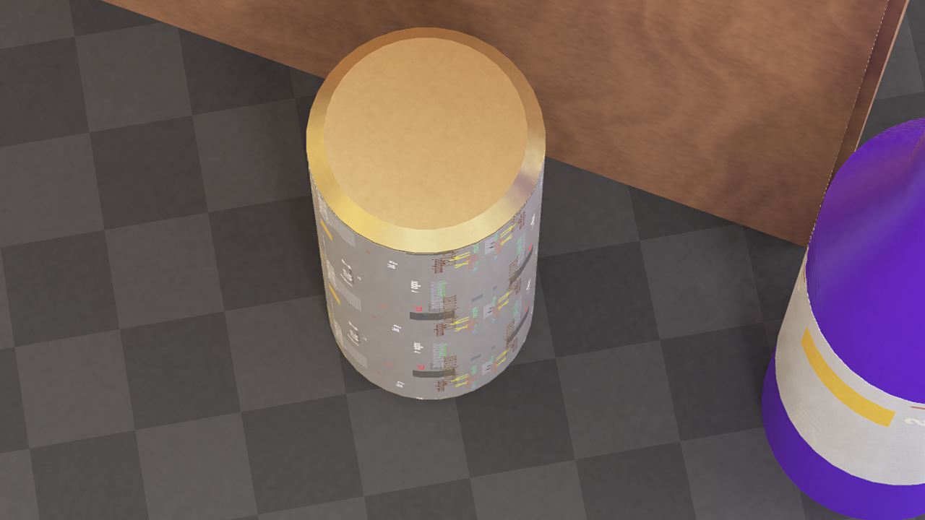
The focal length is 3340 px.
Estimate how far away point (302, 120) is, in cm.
88.0
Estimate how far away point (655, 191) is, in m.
0.872
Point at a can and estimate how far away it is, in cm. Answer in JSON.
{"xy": [428, 209], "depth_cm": 73.2}
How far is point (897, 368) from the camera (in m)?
0.720
